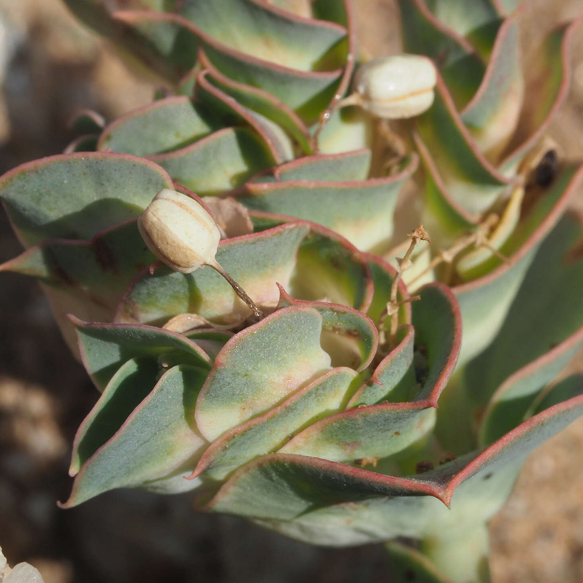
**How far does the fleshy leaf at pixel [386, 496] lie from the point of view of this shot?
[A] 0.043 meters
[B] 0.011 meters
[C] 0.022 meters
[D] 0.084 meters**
[D]

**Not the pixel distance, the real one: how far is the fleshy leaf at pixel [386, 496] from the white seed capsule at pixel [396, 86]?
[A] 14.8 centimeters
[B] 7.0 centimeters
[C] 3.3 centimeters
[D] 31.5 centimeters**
[C]

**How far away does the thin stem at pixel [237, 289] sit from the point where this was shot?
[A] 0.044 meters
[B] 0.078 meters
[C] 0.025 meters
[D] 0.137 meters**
[B]

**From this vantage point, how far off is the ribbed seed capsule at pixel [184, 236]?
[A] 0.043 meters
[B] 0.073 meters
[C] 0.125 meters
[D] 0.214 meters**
[B]

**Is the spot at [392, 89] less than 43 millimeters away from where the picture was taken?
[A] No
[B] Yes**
[A]

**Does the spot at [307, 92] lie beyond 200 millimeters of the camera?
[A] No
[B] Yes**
[A]

